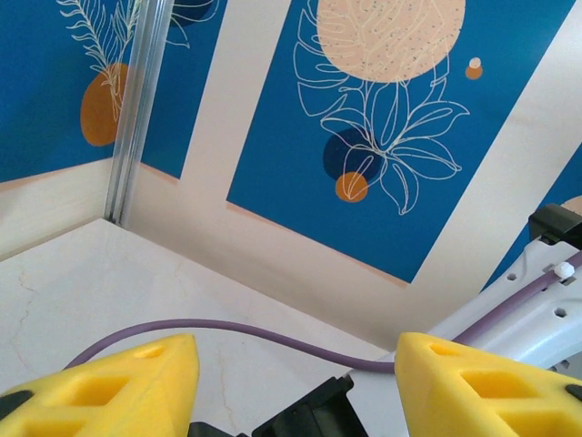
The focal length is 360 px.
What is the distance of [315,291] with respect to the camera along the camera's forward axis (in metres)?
0.775

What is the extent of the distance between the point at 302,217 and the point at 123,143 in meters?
0.403

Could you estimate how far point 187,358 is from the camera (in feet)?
0.283

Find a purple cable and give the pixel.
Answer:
(254, 330)

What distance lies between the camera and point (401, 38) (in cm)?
59.6

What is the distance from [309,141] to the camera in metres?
0.681

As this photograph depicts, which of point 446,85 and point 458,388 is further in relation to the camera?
point 446,85

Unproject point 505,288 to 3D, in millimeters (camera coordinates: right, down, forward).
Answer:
(143, 47, 238)

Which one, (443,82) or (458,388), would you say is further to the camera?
(443,82)

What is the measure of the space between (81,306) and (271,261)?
0.367 m

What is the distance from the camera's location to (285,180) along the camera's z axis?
715 millimetres

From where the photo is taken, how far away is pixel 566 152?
592 millimetres

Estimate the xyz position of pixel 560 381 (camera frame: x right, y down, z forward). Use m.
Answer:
(0.049, 0.030, 0.065)

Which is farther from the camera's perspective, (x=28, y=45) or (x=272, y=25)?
(x=272, y=25)

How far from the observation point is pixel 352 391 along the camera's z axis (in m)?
0.230

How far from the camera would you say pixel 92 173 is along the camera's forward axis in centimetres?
70.3

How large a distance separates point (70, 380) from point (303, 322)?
0.650 m

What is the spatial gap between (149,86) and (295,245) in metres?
0.433
